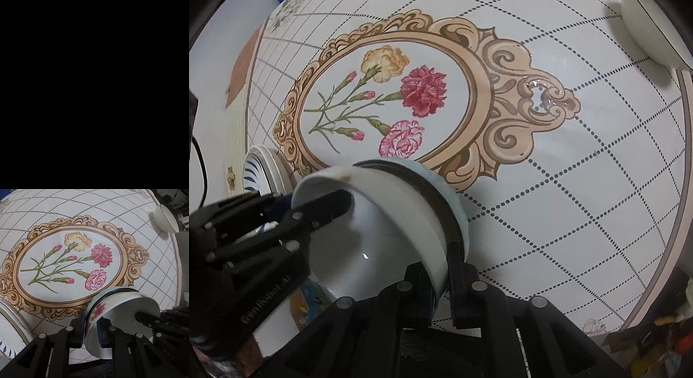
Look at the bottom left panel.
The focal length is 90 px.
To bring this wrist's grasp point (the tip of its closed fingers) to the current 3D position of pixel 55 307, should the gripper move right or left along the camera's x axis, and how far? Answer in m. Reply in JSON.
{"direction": "left", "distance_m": 0.071}

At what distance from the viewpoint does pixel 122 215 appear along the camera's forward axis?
17.0 centimetres

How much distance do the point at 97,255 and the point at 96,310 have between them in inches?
4.44

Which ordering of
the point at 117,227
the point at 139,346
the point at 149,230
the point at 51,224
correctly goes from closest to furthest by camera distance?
1. the point at 139,346
2. the point at 51,224
3. the point at 117,227
4. the point at 149,230

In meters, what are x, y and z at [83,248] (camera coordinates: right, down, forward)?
(-0.021, -0.067, 0.160)

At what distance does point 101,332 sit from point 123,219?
9.30 inches

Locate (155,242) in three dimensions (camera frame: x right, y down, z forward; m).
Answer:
(0.184, -0.125, 0.200)

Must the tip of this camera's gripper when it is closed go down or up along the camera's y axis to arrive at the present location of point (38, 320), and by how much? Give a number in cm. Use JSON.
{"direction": "down", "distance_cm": 4.1}

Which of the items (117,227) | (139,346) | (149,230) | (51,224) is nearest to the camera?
(139,346)

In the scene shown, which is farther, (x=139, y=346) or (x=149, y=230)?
(x=149, y=230)

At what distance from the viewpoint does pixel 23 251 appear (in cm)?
13.3

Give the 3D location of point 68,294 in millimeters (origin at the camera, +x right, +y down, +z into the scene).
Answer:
(-49, 21, 165)

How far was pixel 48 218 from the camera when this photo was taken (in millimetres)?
135

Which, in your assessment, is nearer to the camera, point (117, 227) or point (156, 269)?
point (117, 227)

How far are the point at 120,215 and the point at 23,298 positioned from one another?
29.9 cm

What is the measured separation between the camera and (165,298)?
0.770 feet

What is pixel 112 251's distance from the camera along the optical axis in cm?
17.4

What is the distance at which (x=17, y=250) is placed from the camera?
0.13m

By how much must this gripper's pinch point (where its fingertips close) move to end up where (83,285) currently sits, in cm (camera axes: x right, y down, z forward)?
(-1.3, -3.7, 4.1)

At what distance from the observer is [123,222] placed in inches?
6.79

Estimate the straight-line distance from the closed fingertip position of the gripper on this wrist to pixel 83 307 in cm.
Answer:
4.8

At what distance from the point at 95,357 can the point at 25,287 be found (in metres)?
0.27

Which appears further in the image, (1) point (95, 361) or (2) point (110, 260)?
(1) point (95, 361)

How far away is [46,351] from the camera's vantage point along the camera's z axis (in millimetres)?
49

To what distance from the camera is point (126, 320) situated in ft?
0.48

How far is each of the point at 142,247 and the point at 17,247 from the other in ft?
0.96

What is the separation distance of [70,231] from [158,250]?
24.3 cm
